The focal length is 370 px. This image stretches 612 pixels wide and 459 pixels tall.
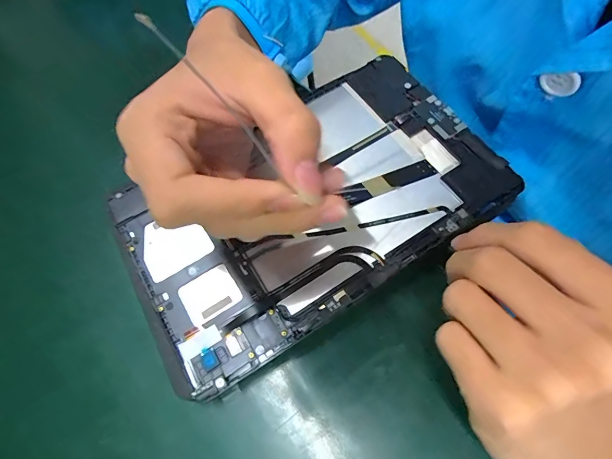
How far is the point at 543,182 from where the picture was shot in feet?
0.86

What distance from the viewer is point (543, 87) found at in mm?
211

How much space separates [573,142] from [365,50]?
0.57 m

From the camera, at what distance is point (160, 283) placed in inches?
8.89

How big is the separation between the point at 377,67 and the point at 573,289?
8.42 inches

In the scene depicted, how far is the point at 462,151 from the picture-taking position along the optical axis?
0.823 ft

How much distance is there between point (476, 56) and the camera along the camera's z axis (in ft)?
0.83

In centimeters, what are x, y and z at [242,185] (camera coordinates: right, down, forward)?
(-2.4, -1.7, 13.9)

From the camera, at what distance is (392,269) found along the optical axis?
0.22m

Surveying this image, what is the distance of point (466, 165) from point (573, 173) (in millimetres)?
73

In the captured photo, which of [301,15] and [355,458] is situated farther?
[301,15]

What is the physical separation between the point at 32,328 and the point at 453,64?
672 millimetres

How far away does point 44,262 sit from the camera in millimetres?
571

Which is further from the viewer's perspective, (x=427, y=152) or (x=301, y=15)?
(x=301, y=15)

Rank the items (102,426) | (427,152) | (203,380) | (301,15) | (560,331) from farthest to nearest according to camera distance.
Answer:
(102,426), (301,15), (427,152), (203,380), (560,331)

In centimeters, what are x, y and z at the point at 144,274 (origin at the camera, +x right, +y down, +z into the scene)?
(-10.1, 2.8, 22.9)

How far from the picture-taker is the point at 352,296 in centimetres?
21.4

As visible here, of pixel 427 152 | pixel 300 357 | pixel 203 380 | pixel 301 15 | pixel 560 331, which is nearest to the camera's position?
pixel 560 331

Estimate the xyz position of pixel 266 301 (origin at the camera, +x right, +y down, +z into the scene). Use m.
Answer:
(-0.024, 0.042, 0.215)

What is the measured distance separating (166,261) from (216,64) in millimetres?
121

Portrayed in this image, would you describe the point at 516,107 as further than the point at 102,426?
No

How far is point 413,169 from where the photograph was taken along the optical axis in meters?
0.25

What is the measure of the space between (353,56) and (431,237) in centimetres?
60.6
